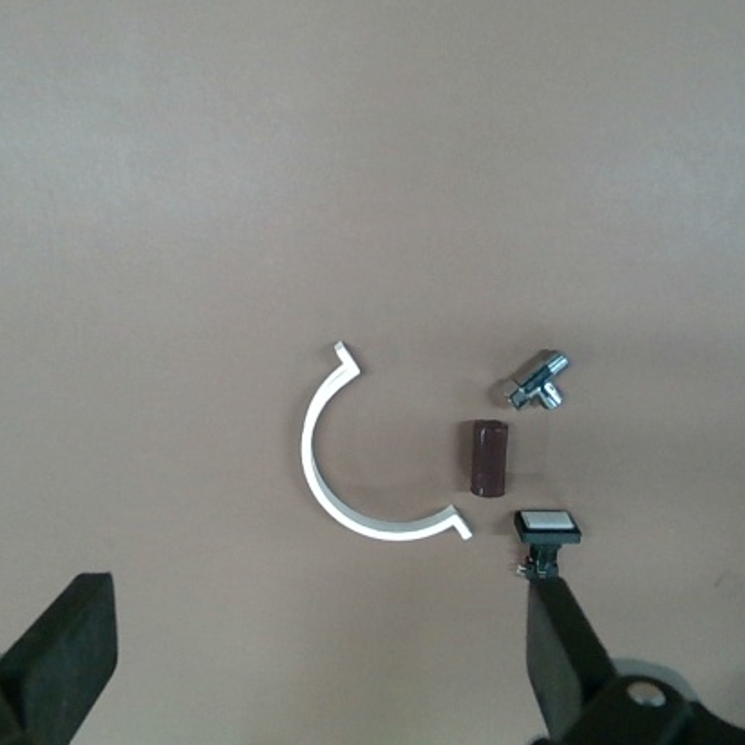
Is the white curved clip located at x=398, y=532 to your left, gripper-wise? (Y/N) N
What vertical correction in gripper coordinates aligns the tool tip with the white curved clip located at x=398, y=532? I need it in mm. down by 130 millimetres
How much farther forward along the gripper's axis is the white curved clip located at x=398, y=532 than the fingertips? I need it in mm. 424 millimetres
